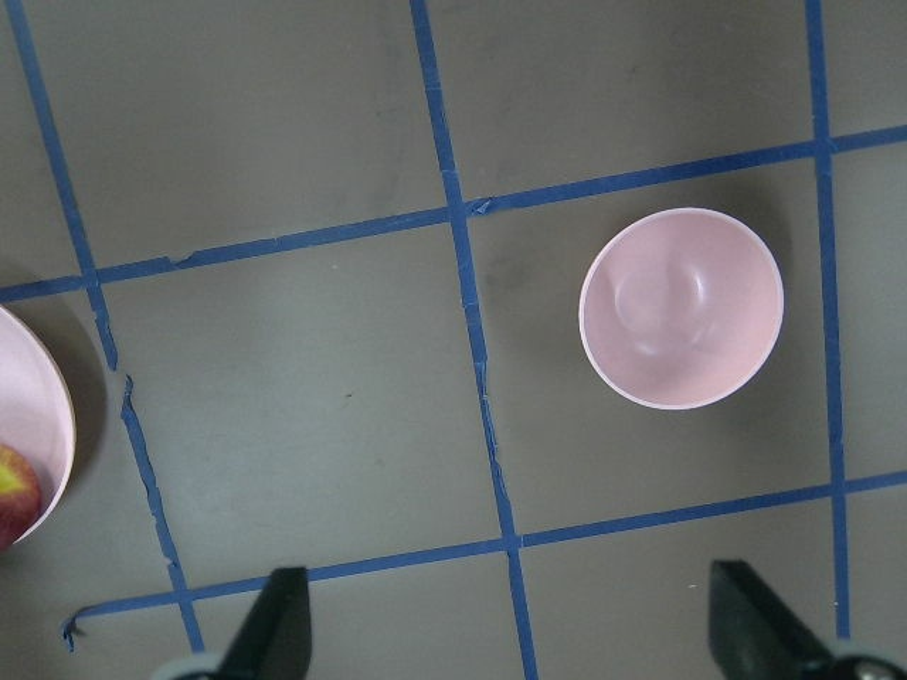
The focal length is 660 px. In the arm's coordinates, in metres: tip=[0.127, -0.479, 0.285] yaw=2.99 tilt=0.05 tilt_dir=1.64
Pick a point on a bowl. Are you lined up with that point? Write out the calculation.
Bowl: pixel (682, 298)
Spot straight below the gripper: (472, 362)
Offset right in the image ≈ 0.137 m
Offset up in the image ≈ 0.041 m
Image right, in the arm's axes = (cos(yaw), sin(yaw)) = (cos(2.99), sin(2.99)) = (-0.989, 0.151)
Image up, in the arm's axes = (-sin(yaw), cos(yaw)) = (-0.151, -0.989)
Move = offset right · image right + offset up · image up = 0.137 · (-0.989, 0.151) + 0.041 · (-0.151, -0.989) = (-0.142, -0.020) m
New position = tip + move = (0.127, -0.479) + (-0.142, -0.020) = (-0.015, -0.499) m
Distance to move = √((-0.142)² + (-0.020)²) = 0.143 m
Lined up (within 0.02 m)? 0.143 ≥ 0.02, so no
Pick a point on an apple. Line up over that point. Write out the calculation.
Apple: pixel (20, 492)
Spot straight below the gripper: (472, 362)
Offset right in the image ≈ -0.295 m
Offset up in the image ≈ -0.073 m
Image right, in the arm's axes = (cos(yaw), sin(yaw)) = (cos(2.99), sin(2.99)) = (-0.989, 0.151)
Image up, in the arm's axes = (-sin(yaw), cos(yaw)) = (-0.151, -0.989)
Move = offset right · image right + offset up · image up = -0.295 · (-0.989, 0.151) + (-0.073) · (-0.151, -0.989) = (0.303, 0.028) m
New position = tip + move = (0.127, -0.479) + (0.303, 0.028) = (0.430, -0.451) m
Distance to move = √(0.303² + 0.028²) = 0.304 m
Lined up to begin with (within 0.02 m)? 0.304 ≥ 0.02, so no
